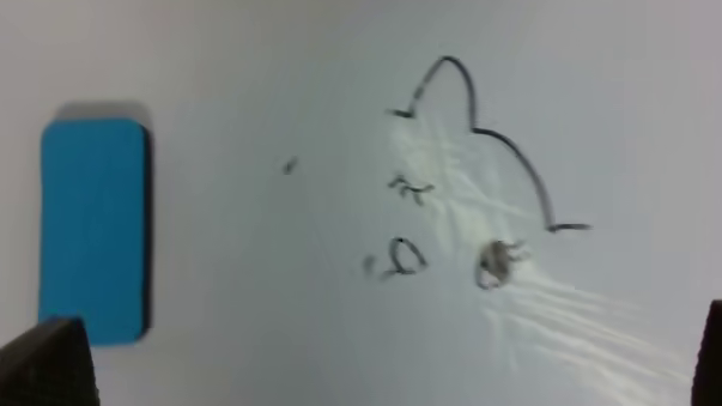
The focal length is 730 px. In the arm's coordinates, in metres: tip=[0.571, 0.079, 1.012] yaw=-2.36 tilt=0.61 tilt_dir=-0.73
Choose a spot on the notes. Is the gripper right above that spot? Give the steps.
Notes: pixel (416, 191)
Where the gripper would land: (394, 359)
Offset right in the image ≈ 0.010 m
Offset up in the image ≈ 0.079 m
Image right, in the arm's axes = (cos(yaw), sin(yaw)) = (cos(-2.36), sin(-2.36)) = (-0.710, -0.704)
Image up, in the arm's axes = (-sin(yaw), cos(yaw)) = (0.704, -0.710)
Move = offset right × image right + offset up × image up = 0.010 × (-0.710, -0.704) + 0.079 × (0.704, -0.710) = (0.049, -0.063) m
Target = tip + move = (0.571, 0.079) + (0.049, -0.063) = (0.620, 0.016) m
Length of the move = √(0.049² + (-0.063)²) = 0.080 m
Lined up (within 0.02 m)? 0.080 ≥ 0.02, so no
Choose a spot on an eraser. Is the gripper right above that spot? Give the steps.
Eraser: pixel (95, 228)
Where the gripper would land: (394, 359)
Offset right in the image ≈ -0.139 m
Offset up in the image ≈ 0.060 m
Image right, in the arm's axes = (cos(yaw), sin(yaw)) = (cos(-2.36), sin(-2.36)) = (-0.710, -0.704)
Image up, in the arm's axes = (-sin(yaw), cos(yaw)) = (0.704, -0.710)
Move = offset right × image right + offset up × image up = -0.139 × (-0.710, -0.704) + 0.060 × (0.704, -0.710) = (0.141, 0.055) m
Target = tip + move = (0.571, 0.079) + (0.141, 0.055) = (0.712, 0.134) m
Length of the move = √(0.141² + 0.055²) = 0.151 m
Lined up (within 0.02 m)? 0.151 ≥ 0.02, so no
